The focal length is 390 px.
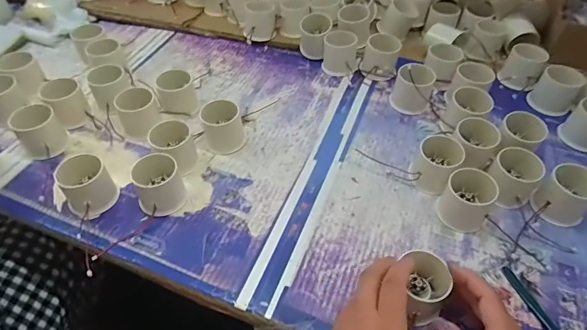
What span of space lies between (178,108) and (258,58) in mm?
183

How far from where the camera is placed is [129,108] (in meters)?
0.52

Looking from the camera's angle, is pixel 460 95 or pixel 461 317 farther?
pixel 460 95

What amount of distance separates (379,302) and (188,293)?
20.0cm

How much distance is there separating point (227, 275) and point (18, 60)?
451 millimetres

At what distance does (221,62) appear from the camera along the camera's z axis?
653 millimetres

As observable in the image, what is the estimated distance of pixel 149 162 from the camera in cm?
43.6

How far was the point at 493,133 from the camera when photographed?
0.48 metres

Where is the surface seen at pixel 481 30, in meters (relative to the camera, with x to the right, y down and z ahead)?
(0.307, -0.219, 0.632)

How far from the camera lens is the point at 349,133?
53.7 cm

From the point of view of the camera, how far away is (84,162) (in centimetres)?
43.8

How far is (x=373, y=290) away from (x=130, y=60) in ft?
1.79

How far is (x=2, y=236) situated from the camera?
21.35 inches

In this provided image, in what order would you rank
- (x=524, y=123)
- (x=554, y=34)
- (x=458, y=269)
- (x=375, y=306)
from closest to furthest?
(x=375, y=306)
(x=458, y=269)
(x=524, y=123)
(x=554, y=34)

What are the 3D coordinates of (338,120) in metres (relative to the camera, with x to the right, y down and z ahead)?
(0.064, -0.062, 0.549)

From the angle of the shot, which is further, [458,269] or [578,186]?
[578,186]

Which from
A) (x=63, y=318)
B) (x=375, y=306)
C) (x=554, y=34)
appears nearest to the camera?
(x=375, y=306)

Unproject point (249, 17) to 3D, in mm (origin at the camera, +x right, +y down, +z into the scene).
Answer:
(-75, -250, 659)

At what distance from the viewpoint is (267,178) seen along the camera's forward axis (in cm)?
48.8

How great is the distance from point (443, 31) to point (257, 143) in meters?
0.35

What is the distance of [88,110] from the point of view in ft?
1.81

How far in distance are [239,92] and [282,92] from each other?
0.07m

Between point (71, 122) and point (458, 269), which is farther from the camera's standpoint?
point (71, 122)
